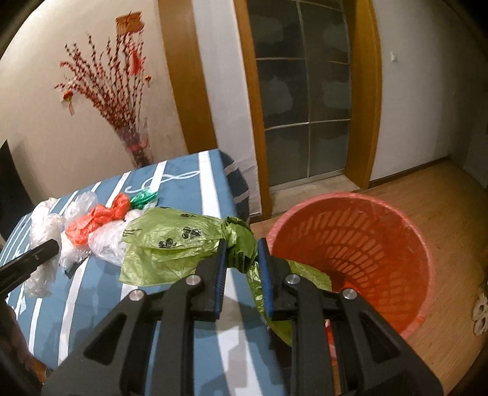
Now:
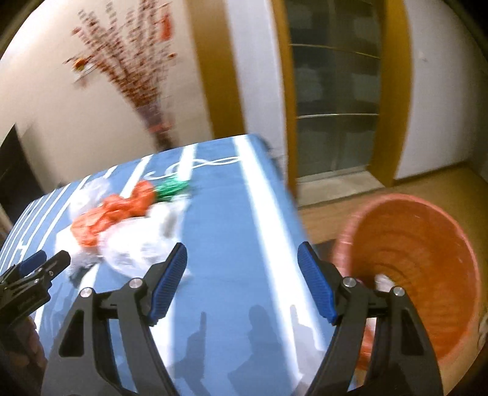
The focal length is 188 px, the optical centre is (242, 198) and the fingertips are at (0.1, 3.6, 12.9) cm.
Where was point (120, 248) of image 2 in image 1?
[104, 243]
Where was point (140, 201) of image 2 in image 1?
[119, 209]
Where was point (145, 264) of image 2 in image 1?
[123, 253]
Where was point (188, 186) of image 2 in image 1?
[156, 197]
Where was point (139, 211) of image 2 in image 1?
[118, 217]
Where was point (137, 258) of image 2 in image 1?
[117, 249]
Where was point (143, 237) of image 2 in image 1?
[121, 235]
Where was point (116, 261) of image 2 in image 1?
[101, 252]
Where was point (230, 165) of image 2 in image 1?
[191, 178]
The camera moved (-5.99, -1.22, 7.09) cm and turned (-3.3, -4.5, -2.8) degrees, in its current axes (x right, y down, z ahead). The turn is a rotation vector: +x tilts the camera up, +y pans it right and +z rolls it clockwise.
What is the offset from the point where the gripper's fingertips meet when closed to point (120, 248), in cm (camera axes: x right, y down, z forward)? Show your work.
Same point in image 1: (104, 243)
Lens distortion: noticeable, but triangulation still works here
Without the rotation = (104, 243) rotated by (3.3, 4.5, 2.8) degrees = (125, 224)
Shift in y = 224 - 248 = -24 px
Pixels from centre = 224 - 198 = 26 px
Depth = (focal length * move down - pixels from centre * move ahead) / shift = (188 * (-1.22) - 26 * 7.09) / (-24) = (-229.36 - 184.34) / (-24) = -413.7 / (-24) = 17.2 cm
Right of the camera ≈ -13.7 cm
Down from the camera ≈ 5.5 cm
From the fingertips = (right, down, depth) - fingertips = (-13.7, 5.5, 17.2) - (0.1, 3.6, 12.9) = (-13.8, 1.9, 4.3) cm
Between the fingers? no
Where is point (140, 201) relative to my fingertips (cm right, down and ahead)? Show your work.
Same point in image 1: (119, 209)
Lens distortion: too large to triangulate
Depth ≈ 24.7 cm
Right of the camera ≈ -15.0 cm
Down from the camera ≈ 0.4 cm
From the fingertips = (right, down, depth) - fingertips = (-15.0, 0.4, 24.7) - (0.1, 3.6, 12.9) = (-15.1, -3.2, 11.8) cm
Between the fingers? no
